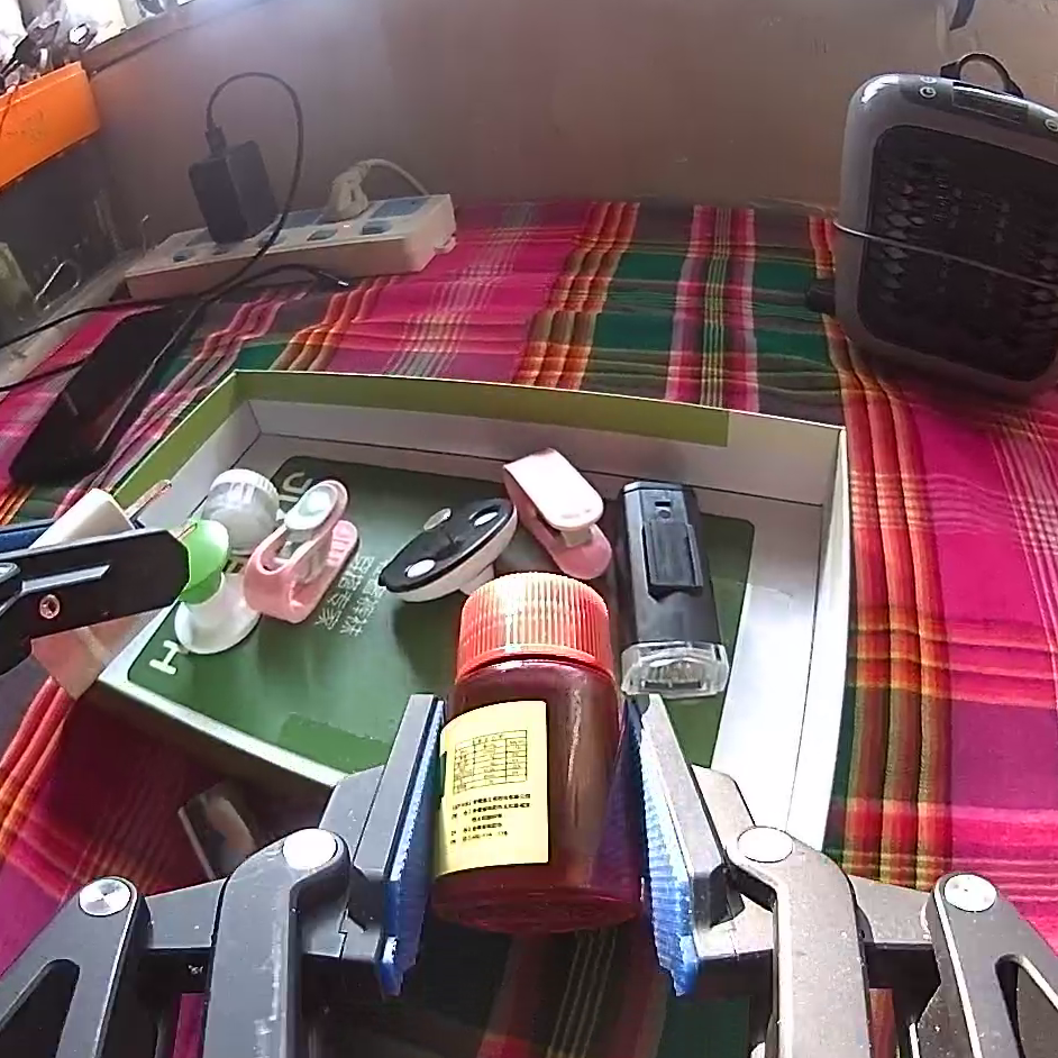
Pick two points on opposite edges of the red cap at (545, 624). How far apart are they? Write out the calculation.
True span: about 2.5 cm
Endpoints: (461, 626), (609, 623)
Span in the image = sqrt((609 - 461)^2 + (626 - 623)^2) = 148 px
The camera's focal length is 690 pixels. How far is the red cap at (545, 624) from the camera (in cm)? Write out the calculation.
Distance = focal length * true span / span in the image = 690 * 2.5 / 148 = 11.7 cm
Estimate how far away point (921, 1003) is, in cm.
6.0
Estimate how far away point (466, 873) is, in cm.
8.8
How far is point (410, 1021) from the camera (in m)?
0.13
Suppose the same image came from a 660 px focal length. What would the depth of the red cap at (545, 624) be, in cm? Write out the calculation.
Distance = focal length * true span / span in the image = 660 * 2.5 / 148 = 11.1 cm
